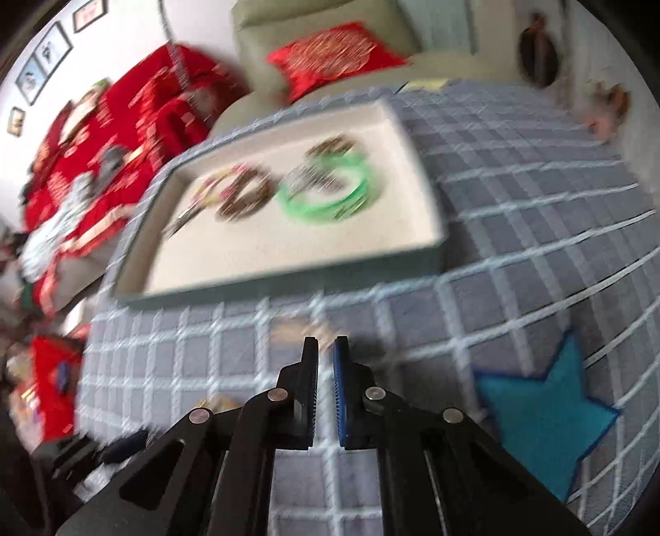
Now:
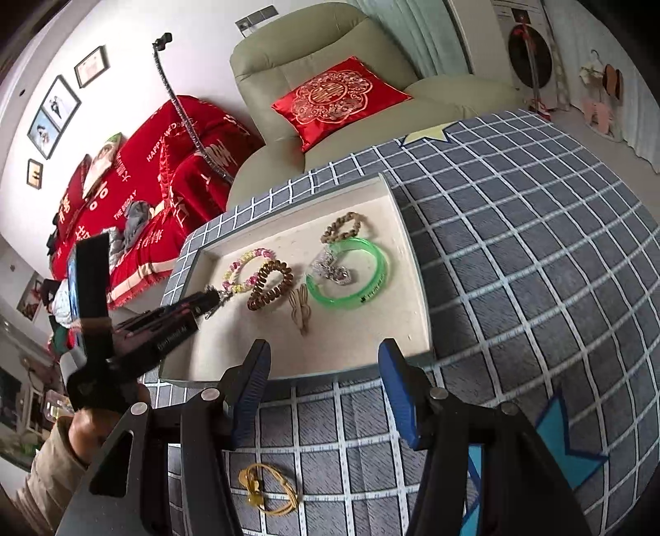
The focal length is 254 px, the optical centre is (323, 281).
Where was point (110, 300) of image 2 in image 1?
[76, 249]
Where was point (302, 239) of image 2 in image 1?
[285, 156]
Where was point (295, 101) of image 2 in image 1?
[291, 54]
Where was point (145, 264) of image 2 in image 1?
[115, 209]
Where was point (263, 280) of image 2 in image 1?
[236, 193]
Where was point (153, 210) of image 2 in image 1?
[128, 157]
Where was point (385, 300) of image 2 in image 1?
[376, 209]
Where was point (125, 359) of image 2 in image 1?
moved
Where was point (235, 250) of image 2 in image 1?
[210, 171]
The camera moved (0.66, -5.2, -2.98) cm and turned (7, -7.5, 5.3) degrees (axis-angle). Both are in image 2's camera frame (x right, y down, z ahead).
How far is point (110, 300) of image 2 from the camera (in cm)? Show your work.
Match in image 1: (76, 249)
Lens distortion: too large to triangulate
Estimated depth ≈ 107.9 cm
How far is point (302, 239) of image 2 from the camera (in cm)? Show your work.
Match in image 1: (285, 156)
Lens distortion: too large to triangulate
Estimated depth ≈ 30.3 cm
